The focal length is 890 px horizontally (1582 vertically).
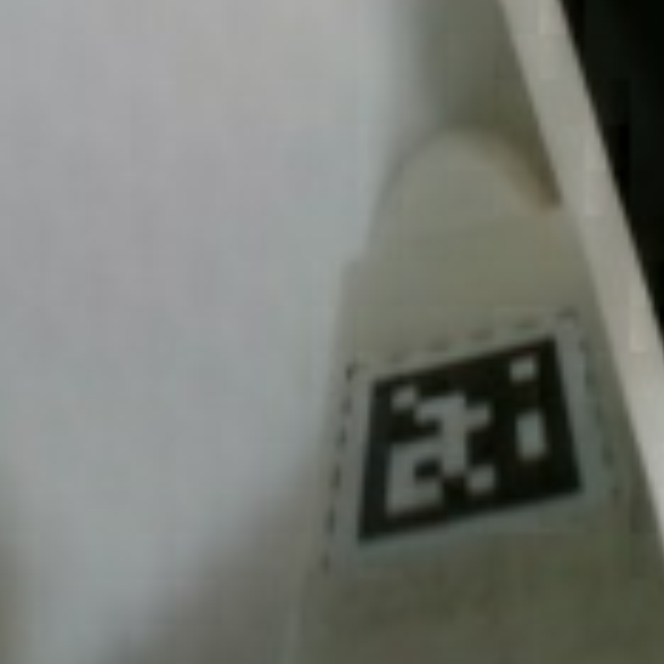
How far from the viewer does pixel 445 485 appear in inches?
3.24

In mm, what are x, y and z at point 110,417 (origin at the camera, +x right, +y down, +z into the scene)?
(-36, 8, 156)

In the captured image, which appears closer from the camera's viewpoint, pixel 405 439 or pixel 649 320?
pixel 405 439

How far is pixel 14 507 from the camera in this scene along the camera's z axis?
16.1 cm

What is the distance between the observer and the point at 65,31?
14.3cm

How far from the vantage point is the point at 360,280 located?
4.53 inches

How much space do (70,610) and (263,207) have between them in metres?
0.05

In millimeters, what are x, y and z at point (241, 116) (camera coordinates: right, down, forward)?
(-14, -19, 143)

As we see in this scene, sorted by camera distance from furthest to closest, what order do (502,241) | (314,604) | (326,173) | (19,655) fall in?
(19,655), (326,173), (502,241), (314,604)

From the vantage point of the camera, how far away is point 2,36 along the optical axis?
0.473 feet

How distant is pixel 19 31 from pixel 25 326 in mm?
27

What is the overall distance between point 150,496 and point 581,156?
82 mm

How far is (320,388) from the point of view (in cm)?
15.1

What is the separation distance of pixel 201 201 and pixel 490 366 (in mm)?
66

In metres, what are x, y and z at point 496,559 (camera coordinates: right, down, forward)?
(0.014, 0.011, 0.074)

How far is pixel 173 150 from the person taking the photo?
0.14 metres

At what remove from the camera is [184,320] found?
0.15 meters

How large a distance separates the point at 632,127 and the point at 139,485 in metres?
0.09

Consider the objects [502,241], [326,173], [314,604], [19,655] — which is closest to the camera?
[314,604]

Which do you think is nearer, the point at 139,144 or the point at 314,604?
the point at 314,604

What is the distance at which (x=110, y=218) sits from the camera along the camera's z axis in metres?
0.15

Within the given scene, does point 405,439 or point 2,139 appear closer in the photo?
point 405,439

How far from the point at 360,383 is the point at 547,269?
0.02 metres
